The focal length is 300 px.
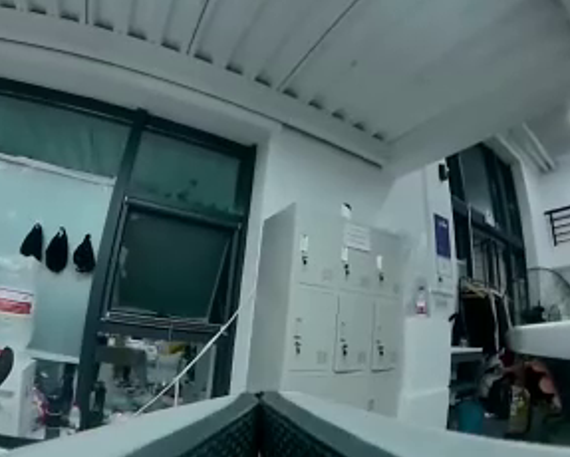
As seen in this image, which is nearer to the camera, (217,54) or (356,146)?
(217,54)

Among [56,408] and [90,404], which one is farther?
[90,404]

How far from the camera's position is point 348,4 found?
1.567m

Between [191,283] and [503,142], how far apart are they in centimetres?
647.9

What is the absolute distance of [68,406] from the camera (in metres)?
1.314

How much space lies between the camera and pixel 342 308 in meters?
1.665

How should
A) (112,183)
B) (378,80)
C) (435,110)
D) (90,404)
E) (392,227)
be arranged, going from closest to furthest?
(90,404)
(112,183)
(378,80)
(435,110)
(392,227)

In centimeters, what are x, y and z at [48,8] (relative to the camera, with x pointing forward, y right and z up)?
(144.0, -156.1, 152.7)

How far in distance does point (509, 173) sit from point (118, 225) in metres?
7.458

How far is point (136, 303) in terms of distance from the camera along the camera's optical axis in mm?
1984

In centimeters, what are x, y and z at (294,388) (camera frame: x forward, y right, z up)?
(140.6, 5.8, -81.1)

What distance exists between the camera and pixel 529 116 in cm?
186.8

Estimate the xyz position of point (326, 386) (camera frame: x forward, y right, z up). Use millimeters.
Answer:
(1498, 234, -851)

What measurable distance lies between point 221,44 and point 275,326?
1.889m

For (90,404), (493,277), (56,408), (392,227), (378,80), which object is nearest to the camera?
(56,408)

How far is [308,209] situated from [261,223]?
1.620ft

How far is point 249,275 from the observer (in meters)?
2.068

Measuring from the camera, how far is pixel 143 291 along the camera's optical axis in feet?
6.606

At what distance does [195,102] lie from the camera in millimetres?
2029

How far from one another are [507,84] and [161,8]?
2471mm

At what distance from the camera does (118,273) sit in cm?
193.5

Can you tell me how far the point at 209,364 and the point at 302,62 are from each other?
236.4 centimetres

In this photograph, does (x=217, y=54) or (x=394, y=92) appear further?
(x=394, y=92)
